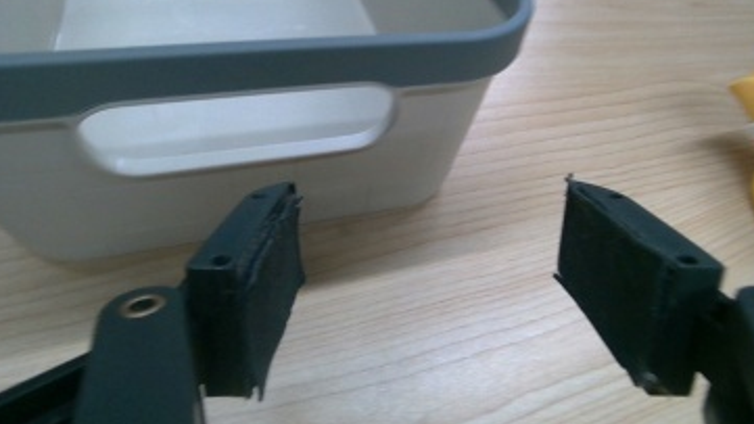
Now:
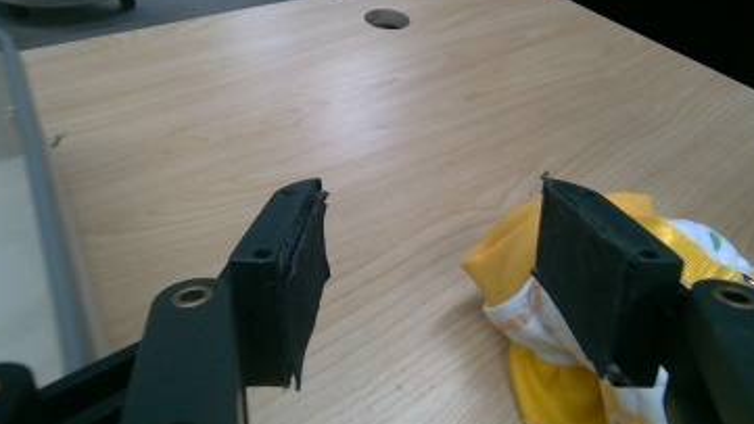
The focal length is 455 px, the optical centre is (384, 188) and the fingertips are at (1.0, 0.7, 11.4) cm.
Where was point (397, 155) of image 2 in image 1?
[626, 30]
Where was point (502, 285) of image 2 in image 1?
out of view
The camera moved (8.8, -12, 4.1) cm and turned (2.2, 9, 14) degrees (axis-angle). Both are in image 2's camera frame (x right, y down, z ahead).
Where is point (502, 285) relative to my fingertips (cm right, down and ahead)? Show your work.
Same point in image 1: out of view, so can't triangulate
Depth by eye: about 21.3 cm
Right of the camera = (x - centre x) * depth / focal length = (502 - 384) * 21.3 / 455 = 5.5 cm
Down from the camera = (y - centre y) * depth / focal length = (285 - 188) * 21.3 / 455 = 4.5 cm
From the fingertips = (right, down, depth) - fingertips = (5.5, 4.5, 21.3) - (1.0, 0.7, 11.4) = (4.5, 3.8, 9.9) cm
Between the fingers? no
